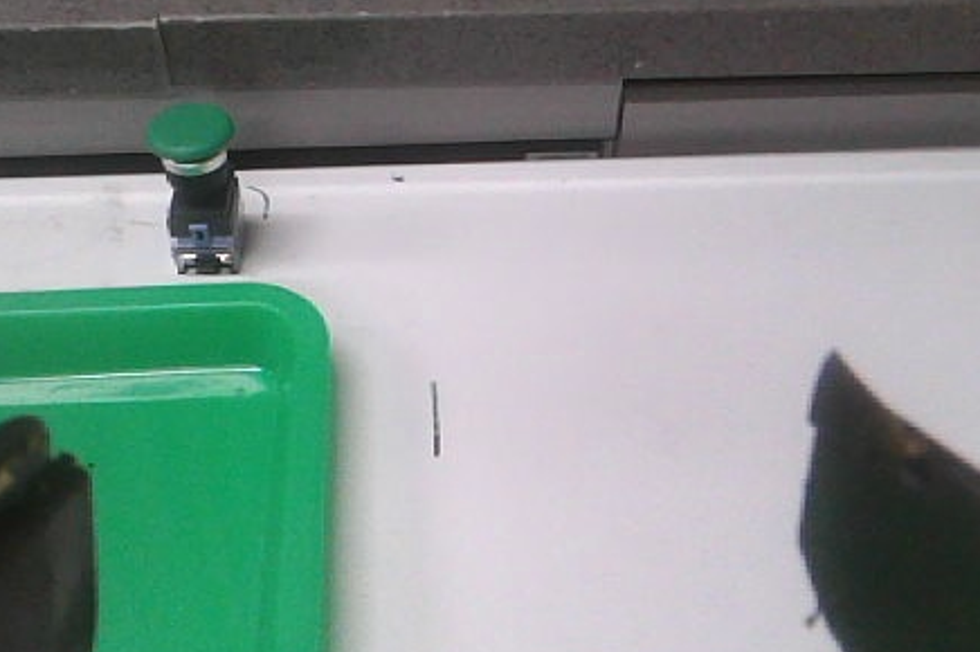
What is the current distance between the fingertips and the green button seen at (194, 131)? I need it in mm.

385 mm.

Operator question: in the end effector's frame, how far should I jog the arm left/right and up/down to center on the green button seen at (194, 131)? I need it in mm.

Left by 103 mm, down by 77 mm.

